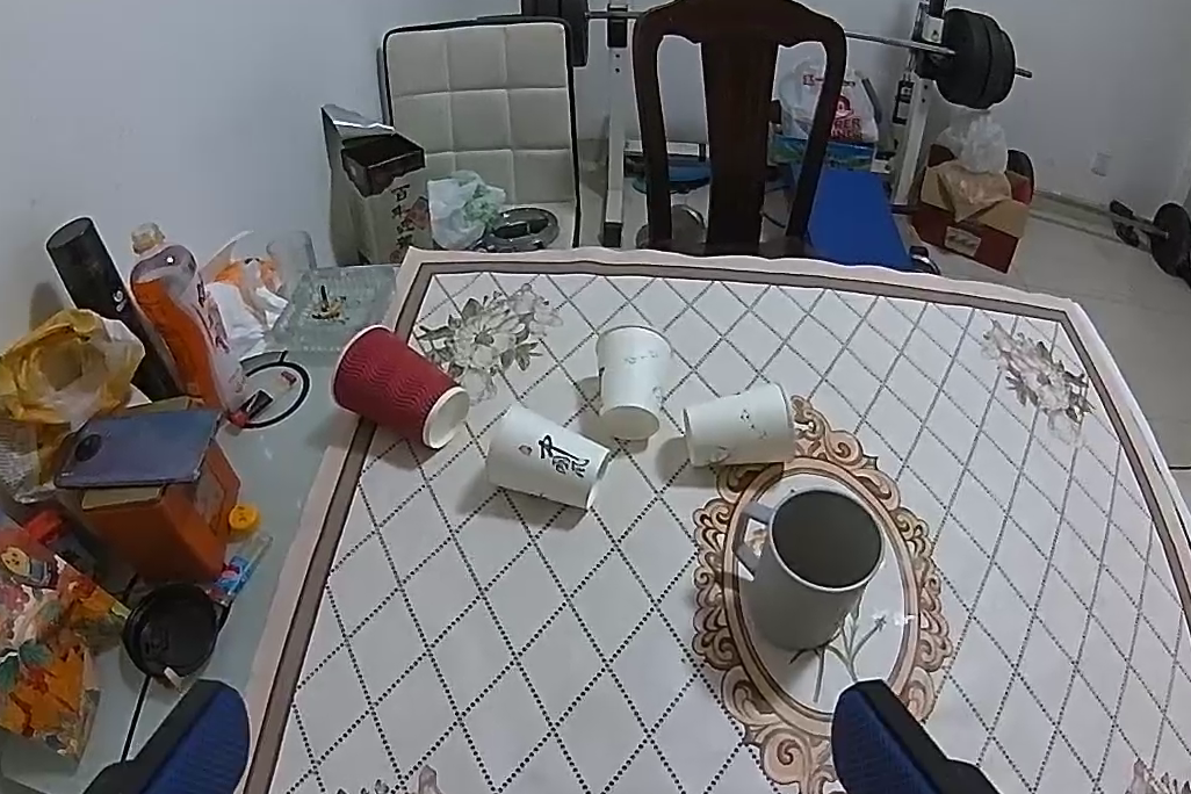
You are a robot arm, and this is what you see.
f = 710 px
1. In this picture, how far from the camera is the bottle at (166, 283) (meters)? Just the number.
0.579
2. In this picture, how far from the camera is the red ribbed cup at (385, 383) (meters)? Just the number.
0.623
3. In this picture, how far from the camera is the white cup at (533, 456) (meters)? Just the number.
0.571
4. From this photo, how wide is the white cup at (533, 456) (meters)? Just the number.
0.059
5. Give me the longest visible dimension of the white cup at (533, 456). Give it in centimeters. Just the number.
9.4
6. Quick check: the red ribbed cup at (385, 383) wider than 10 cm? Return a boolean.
false
